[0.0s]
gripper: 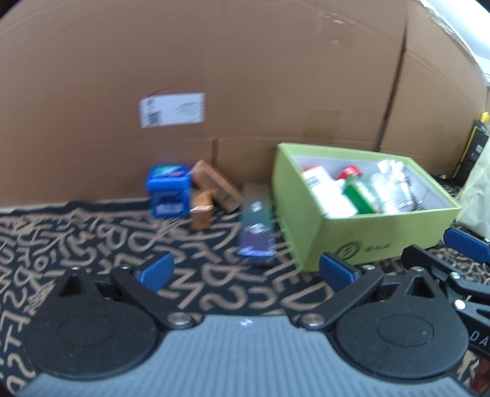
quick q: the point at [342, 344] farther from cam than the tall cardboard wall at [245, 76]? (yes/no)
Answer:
no
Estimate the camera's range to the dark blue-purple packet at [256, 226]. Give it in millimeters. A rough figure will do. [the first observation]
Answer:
Maybe 272 mm.
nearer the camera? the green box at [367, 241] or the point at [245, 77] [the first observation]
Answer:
the green box at [367, 241]
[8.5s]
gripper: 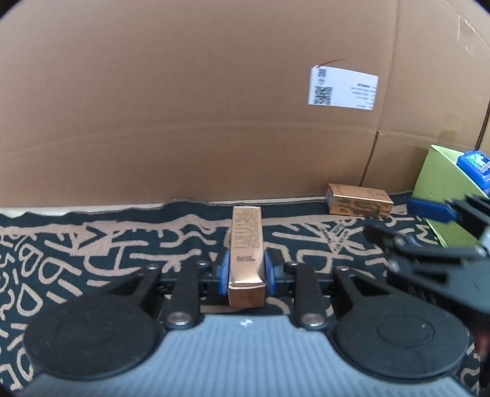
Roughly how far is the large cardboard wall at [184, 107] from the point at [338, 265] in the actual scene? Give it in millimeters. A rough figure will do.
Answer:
Best guess: 197 mm.
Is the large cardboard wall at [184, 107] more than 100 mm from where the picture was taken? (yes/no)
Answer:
yes
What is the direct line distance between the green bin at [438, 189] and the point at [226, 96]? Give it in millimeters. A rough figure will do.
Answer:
Around 277 mm, point to point.
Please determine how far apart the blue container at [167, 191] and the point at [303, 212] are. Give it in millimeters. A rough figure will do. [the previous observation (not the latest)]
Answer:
Just about 166 mm.
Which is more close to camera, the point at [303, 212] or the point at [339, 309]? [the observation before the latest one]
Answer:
It's the point at [339, 309].
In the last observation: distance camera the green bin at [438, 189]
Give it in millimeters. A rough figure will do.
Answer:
It's about 215 mm away.
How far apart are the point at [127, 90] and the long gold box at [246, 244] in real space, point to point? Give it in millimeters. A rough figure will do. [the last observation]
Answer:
My estimate is 166 mm.
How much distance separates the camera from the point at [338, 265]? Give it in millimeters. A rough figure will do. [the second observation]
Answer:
Maybe 187 mm.
